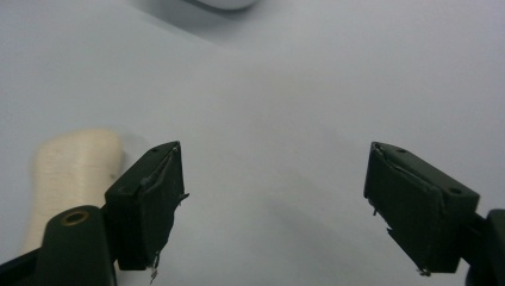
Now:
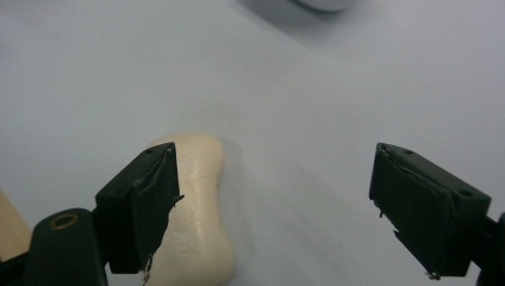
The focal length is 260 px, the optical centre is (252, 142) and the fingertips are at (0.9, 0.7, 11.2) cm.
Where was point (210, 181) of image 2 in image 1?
[97, 170]
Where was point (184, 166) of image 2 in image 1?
[66, 156]
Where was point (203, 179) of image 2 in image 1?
[87, 168]
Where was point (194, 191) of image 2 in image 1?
[76, 180]
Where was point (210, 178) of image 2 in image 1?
[98, 167]
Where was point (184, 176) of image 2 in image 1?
[65, 167]
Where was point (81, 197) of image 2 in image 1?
out of view
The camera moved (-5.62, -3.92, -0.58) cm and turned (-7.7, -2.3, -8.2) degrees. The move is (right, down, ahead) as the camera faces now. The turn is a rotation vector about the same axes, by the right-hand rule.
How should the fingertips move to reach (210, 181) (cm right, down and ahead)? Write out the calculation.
In image 1: (97, 170)
Lens distortion: small
Corrected for the turn = (97, 170) rotated by (7.7, 2.3, 8.2) degrees = (111, 114)
Shift in x = 111 - 210 = -99 px
Pixels from centre = 111 - 252 = -141 px
Depth = (focal length * move right - pixels from centre * move ahead) / shift = (260 * (-5.62) - (-141) * (-0.58)) / (-99) = (-1461.2 - 81.78) / (-99) = -1542.98 / (-99) = 15.6 cm
Right of the camera = (x - centre x) * depth / focal length = (210 - 252) * 15.6 / 260 = -2.5 cm
Down from the camera = (y - centre y) * depth / focal length = (181 - 142) * 15.6 / 260 = 2.3 cm
From the fingertips = (right, down, depth) - fingertips = (-2.5, 2.3, 15.6) - (0.9, 0.7, 11.2) = (-3.4, 1.6, 4.4) cm
If I closed now, would that point be between the fingertips? no
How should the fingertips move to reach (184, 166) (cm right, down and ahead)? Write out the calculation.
In image 1: (66, 156)
Lens distortion: small
Corrected for the turn = (66, 156) rotated by (7.7, 2.3, 8.2) degrees = (82, 96)
Shift in x = 82 - 184 = -102 px
Pixels from centre = 82 - 252 = -170 px
Depth = (focal length * move right - pixels from centre * move ahead) / shift = (260 * (-5.62) - (-170) * (-0.58)) / (-102) = (-1461.2 - 98.6) / (-102) = -1559.8 / (-102) = 15.3 cm
Right of the camera = (x - centre x) * depth / focal length = (184 - 252) * 15.3 / 260 = -4.0 cm
Down from the camera = (y - centre y) * depth / focal length = (166 - 142) * 15.3 / 260 = 1.4 cm
From the fingertips = (right, down, depth) - fingertips = (-4.0, 1.4, 15.3) - (0.9, 0.7, 11.2) = (-4.9, 0.7, 4.1) cm
If I closed now, would that point be between the fingertips? no
